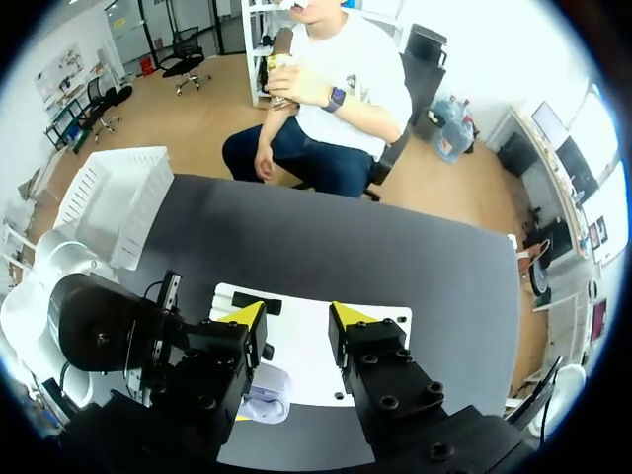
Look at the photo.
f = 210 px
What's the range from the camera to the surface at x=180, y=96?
The depth of the surface at x=180, y=96 is 71.3 inches.
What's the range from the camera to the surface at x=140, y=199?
Measured from the camera, the surface at x=140, y=199 is 10.8 inches away.
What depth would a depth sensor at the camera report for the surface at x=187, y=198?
The estimated depth of the surface at x=187, y=198 from the camera is 13.9 inches.
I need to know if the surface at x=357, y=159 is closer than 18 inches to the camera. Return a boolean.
false
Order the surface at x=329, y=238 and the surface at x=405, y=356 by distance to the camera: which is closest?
Of the two, the surface at x=329, y=238 and the surface at x=405, y=356, the one nearest the camera is the surface at x=405, y=356.
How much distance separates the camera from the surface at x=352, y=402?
From the lens, the surface at x=352, y=402 is about 8.6 inches away.
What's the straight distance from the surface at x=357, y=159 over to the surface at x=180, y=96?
The vector from the surface at x=357, y=159 to the surface at x=180, y=96 has a length of 96.1 inches.
